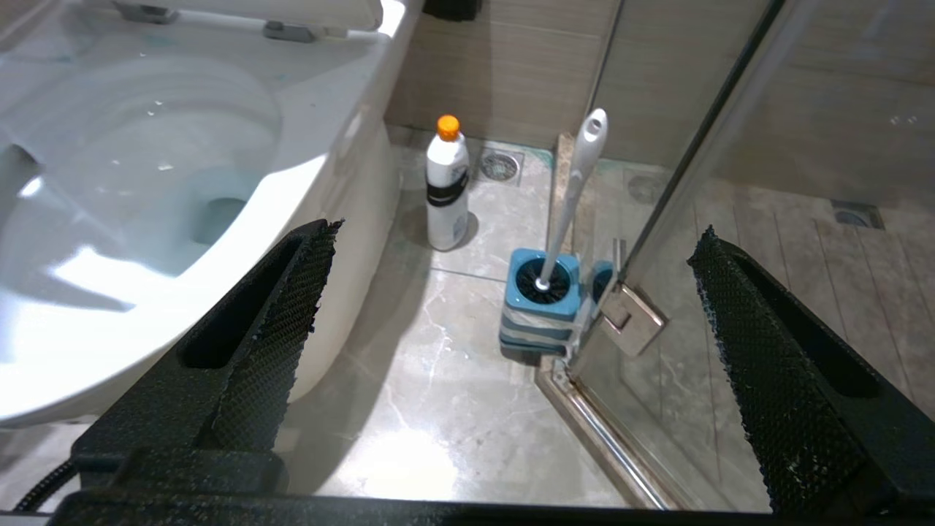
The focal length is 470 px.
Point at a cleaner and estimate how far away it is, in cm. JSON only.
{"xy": [446, 155], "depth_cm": 70.7}
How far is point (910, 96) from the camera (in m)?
0.227
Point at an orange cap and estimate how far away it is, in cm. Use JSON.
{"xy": [449, 126], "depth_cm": 68.4}
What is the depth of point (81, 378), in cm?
31.1
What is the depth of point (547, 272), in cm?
62.8
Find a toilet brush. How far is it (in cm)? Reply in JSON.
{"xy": [543, 287], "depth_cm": 64.4}
